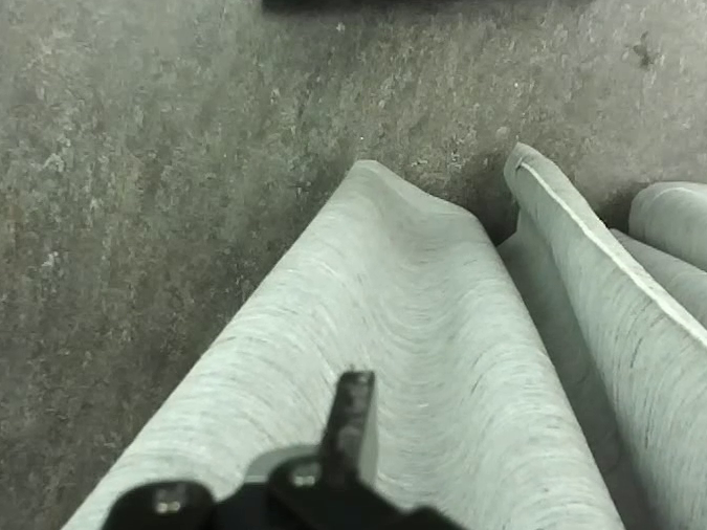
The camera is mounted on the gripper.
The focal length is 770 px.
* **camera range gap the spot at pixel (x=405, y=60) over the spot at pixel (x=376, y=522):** 1.25 metres
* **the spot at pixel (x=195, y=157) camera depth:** 1.43 metres
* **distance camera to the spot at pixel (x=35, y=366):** 1.53 metres
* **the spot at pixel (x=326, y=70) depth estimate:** 1.37 metres
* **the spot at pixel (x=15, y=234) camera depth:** 1.50 metres
